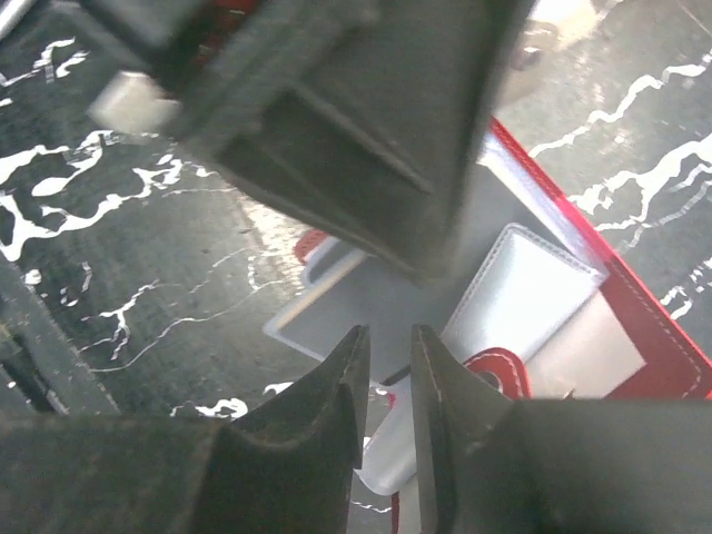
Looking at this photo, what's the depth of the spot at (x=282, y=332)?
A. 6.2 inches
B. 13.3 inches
A
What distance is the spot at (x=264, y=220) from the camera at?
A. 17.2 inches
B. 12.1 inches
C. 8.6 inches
C
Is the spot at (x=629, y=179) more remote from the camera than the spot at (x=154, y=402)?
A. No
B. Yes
A
